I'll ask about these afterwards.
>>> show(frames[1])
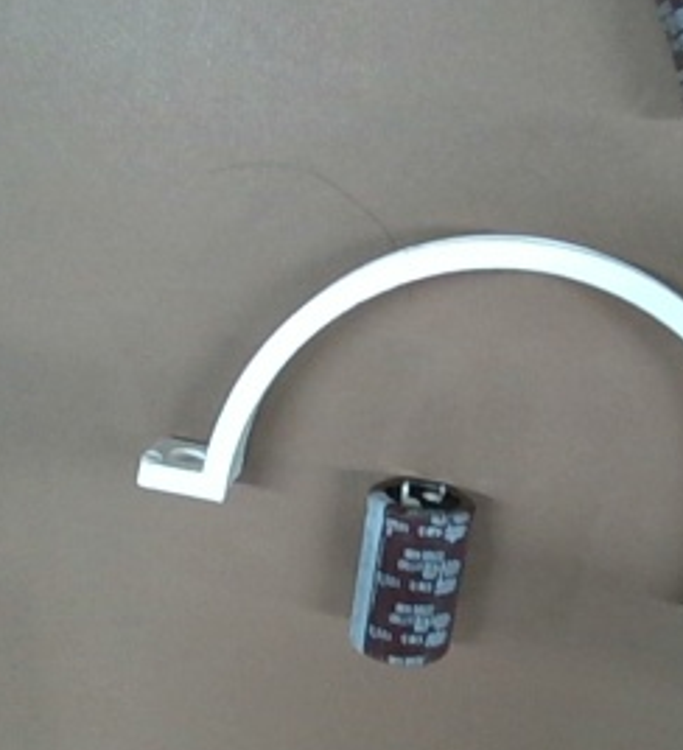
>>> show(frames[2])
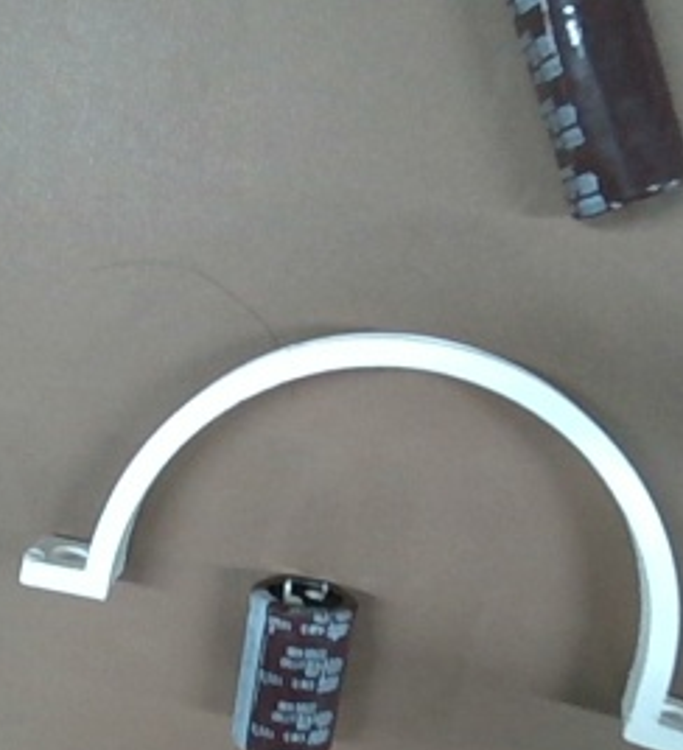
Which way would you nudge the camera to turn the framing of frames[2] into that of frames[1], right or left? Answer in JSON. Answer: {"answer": "left"}
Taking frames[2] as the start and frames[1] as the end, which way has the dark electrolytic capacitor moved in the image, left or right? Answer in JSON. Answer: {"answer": "right"}
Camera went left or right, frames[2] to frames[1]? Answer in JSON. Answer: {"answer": "left"}
